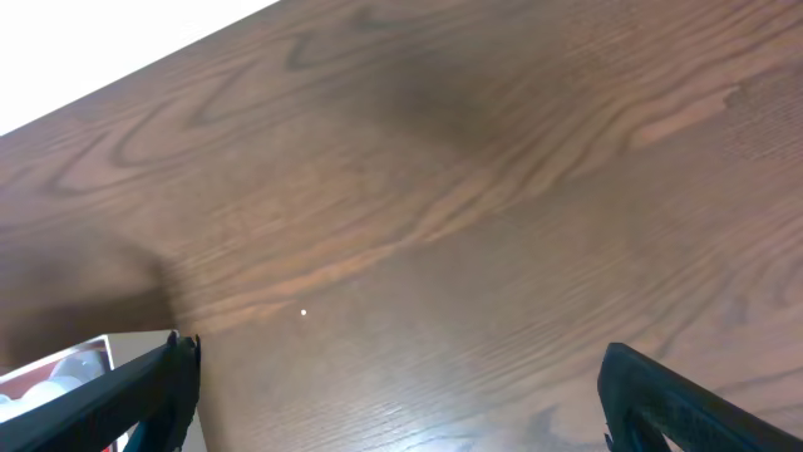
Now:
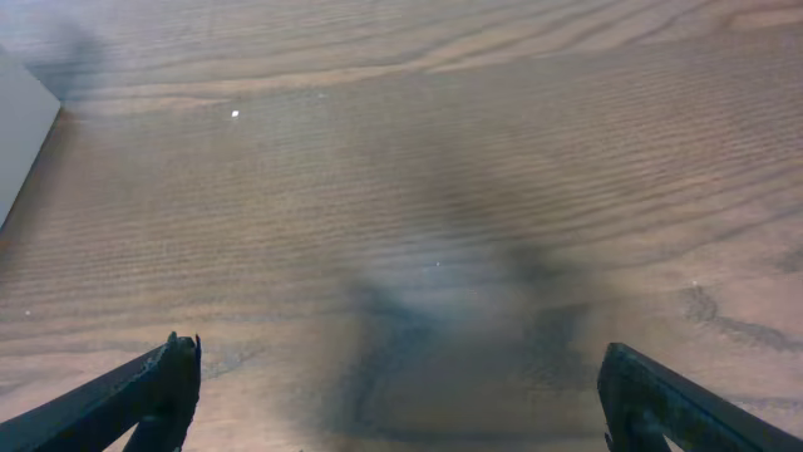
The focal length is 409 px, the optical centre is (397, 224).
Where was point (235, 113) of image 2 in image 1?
[303, 312]
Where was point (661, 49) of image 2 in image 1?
[582, 182]
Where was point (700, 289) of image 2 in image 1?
hidden
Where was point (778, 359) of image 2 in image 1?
hidden
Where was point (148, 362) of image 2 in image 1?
on the gripper
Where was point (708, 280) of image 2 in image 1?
hidden
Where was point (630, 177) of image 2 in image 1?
[570, 310]
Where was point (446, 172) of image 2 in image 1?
[458, 332]
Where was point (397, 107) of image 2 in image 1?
[411, 282]
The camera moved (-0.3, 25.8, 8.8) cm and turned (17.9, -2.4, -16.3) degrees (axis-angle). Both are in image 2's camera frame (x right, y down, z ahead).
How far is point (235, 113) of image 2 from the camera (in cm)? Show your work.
Same point in image 1: (303, 312)
Lens distortion: small
Without the rotation = (303, 312) rotated by (-17.9, 2.4, 16.3) degrees = (269, 424)
Parallax in y = 424 - 113 = 311 px
Pixels from centre = 424 - 224 = 200 px
Depth = (focal length * move down - pixels from centre * move ahead) / parallax = (409 * 25.8 - 200 * 8.8) / 311 = (10552.2 - 1760) / 311 = 8792.2 / 311 = 28.3 cm
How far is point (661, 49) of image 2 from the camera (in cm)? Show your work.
Same point in image 1: (582, 182)
Lens distortion: small
Without the rotation = (582, 182) rotated by (-17.9, 2.4, 16.3) degrees = (596, 370)
Parallax in y = 370 - 49 = 321 px
Pixels from centre = 370 - 224 = 146 px
Depth = (focal length * move down - pixels from centre * move ahead) / parallax = (409 * 25.8 - 146 * 8.8) / 321 = (10552.2 - 1284.8) / 321 = 9267.4 / 321 = 28.9 cm
